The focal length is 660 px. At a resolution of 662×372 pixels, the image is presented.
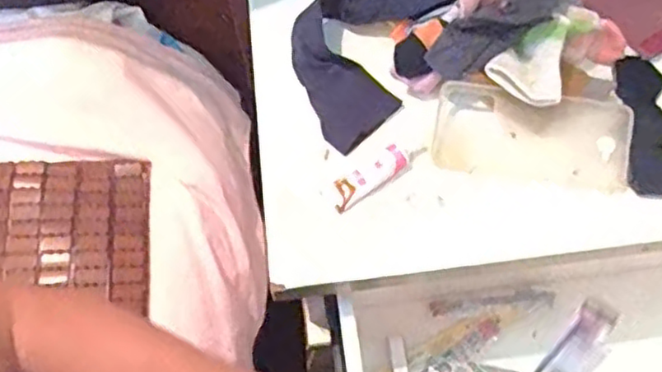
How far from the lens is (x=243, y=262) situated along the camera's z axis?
2.352ft

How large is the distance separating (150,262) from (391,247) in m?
0.241

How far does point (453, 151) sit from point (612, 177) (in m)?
0.137

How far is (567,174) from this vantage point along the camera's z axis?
571 mm

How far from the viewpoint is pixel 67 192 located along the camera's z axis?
0.654 meters

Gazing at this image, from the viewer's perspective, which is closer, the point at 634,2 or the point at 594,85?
the point at 594,85

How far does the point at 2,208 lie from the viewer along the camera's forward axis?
639 millimetres

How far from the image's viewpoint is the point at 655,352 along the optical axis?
668mm

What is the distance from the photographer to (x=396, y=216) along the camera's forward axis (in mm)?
559

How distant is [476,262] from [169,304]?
28.9 cm

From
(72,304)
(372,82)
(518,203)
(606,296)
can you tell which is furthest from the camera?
(606,296)

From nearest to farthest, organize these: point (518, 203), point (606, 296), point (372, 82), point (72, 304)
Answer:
1. point (72, 304)
2. point (518, 203)
3. point (372, 82)
4. point (606, 296)

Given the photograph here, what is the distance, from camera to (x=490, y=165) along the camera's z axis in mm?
580

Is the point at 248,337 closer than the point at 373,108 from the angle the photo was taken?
No

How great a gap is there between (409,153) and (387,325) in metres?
0.204

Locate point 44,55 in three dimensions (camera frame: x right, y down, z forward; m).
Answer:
(-0.291, -0.133, 0.674)

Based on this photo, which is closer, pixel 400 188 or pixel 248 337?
pixel 400 188

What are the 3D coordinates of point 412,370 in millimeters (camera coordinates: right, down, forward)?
(82, 187, 669)

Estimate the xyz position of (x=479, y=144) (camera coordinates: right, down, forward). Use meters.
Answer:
(0.133, -0.037, 0.589)

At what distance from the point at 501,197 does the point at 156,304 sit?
1.087 ft

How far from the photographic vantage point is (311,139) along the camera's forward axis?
0.598m

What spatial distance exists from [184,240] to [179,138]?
0.108m

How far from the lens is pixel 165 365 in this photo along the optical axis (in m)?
0.396
